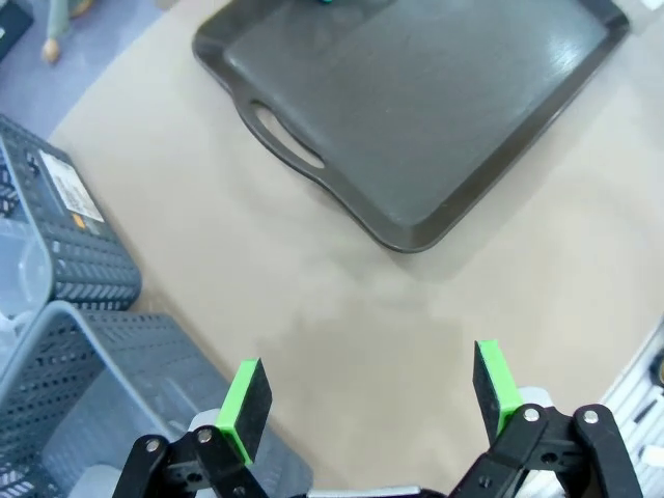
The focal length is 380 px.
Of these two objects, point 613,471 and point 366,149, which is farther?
point 366,149

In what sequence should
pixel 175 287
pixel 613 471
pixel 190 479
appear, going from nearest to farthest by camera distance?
pixel 613 471, pixel 190 479, pixel 175 287

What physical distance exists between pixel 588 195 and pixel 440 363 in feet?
0.661

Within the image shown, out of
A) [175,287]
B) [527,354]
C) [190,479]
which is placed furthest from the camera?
[175,287]

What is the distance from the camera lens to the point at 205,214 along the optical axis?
307 millimetres

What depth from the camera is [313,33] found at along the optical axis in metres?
0.308

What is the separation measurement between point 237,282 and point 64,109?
173.9 cm

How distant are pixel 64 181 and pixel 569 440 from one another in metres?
0.382

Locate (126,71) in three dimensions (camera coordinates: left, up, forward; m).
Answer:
(0.225, 0.198, 0.326)

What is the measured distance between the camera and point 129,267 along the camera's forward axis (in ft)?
0.955

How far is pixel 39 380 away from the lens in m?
0.212

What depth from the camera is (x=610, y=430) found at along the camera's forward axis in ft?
0.235

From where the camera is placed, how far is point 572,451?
76 mm

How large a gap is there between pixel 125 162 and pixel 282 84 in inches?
6.62

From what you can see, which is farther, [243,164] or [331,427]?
[243,164]

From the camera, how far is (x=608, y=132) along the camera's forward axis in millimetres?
285

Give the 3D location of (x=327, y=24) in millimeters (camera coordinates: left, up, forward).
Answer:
(8, 217, 307)

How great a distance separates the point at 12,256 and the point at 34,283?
0.174ft

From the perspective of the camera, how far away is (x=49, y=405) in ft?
0.821

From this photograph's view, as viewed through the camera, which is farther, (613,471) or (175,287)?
(175,287)

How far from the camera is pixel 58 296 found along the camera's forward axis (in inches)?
7.40

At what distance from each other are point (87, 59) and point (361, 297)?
1.902m

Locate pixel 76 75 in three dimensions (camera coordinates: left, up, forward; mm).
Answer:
(1256, 873, 1363)
